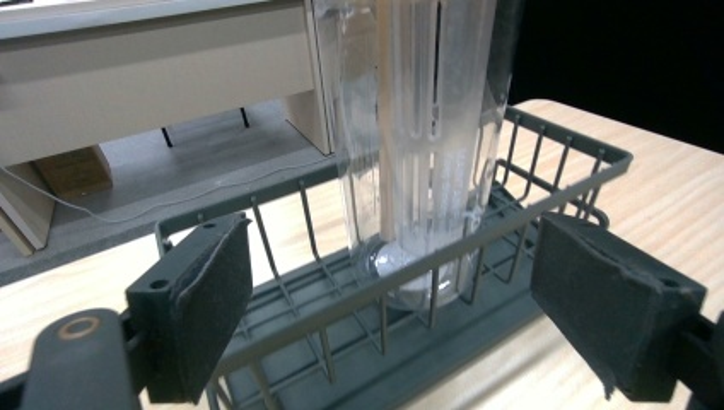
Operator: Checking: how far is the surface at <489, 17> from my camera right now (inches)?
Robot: Close to 4.6 in.
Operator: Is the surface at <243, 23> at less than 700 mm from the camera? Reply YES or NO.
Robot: NO
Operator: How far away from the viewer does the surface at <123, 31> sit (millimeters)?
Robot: Roughly 1170 mm from the viewpoint.
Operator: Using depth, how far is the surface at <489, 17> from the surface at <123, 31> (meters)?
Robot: It's about 1.411 m.
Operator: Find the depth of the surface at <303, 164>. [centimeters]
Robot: Depth: 175.0 cm.
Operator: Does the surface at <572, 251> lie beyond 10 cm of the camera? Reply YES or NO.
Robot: NO
